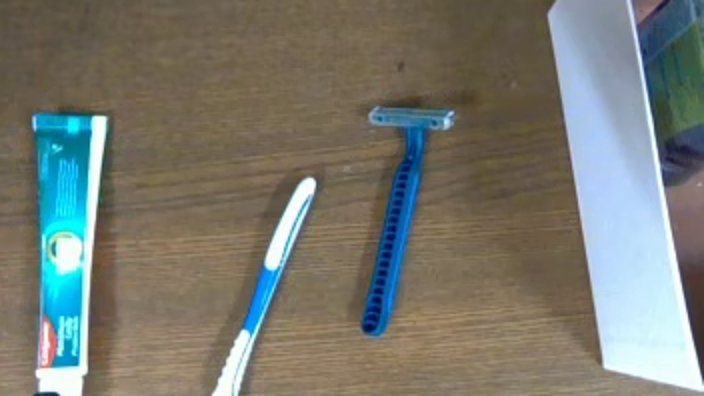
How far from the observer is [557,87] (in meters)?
0.34

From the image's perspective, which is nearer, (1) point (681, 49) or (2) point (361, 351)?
(1) point (681, 49)

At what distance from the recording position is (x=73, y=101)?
13.43 inches

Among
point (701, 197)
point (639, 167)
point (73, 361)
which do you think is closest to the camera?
point (639, 167)

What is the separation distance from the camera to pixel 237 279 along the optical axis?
0.32 m

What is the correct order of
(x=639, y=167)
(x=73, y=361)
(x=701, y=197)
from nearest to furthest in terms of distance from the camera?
(x=639, y=167)
(x=73, y=361)
(x=701, y=197)

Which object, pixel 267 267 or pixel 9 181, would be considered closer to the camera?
pixel 267 267

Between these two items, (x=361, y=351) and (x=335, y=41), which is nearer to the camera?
(x=361, y=351)

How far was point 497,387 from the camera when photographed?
0.31m

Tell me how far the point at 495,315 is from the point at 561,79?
129 millimetres

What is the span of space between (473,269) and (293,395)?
0.351 ft

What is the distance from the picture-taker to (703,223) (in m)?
0.33

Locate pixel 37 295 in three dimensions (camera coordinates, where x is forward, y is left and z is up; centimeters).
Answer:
(32.4, 15.2, -4.7)

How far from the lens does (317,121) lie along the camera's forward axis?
338 mm

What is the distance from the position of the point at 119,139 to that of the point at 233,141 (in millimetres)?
57

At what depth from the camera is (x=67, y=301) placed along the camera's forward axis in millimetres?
304

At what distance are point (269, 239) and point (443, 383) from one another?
111 mm

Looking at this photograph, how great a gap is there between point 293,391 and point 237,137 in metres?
0.13

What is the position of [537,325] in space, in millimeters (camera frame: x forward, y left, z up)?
(318, -92, -63)

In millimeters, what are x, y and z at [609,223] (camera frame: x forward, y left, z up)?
(288, -117, -11)

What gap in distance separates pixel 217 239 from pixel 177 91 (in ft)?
0.26

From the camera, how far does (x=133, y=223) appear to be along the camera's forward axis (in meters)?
0.33

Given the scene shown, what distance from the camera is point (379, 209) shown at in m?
0.33
